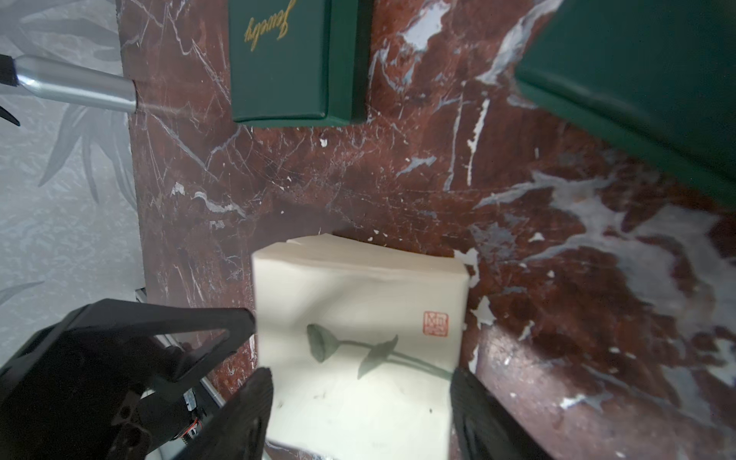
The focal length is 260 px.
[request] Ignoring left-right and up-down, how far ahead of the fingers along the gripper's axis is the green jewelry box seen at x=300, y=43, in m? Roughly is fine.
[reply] 0.08 metres
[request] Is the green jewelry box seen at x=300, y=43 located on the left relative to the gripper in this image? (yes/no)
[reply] yes
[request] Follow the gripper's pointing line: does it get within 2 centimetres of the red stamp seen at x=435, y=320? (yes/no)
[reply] no
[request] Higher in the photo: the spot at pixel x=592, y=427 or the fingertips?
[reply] the fingertips
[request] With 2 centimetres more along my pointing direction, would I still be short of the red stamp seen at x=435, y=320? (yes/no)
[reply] no
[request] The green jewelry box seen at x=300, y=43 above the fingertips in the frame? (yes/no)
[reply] yes
